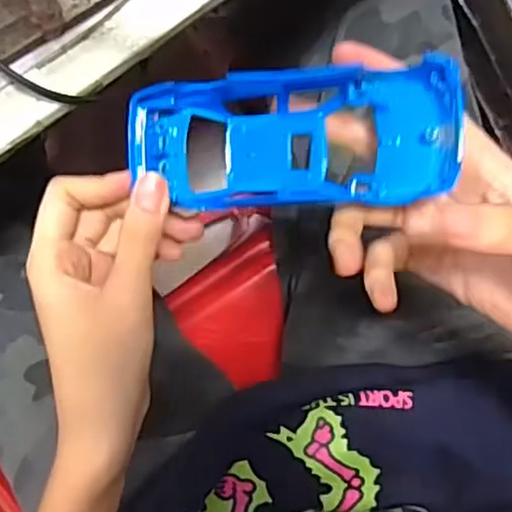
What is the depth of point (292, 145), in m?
0.260
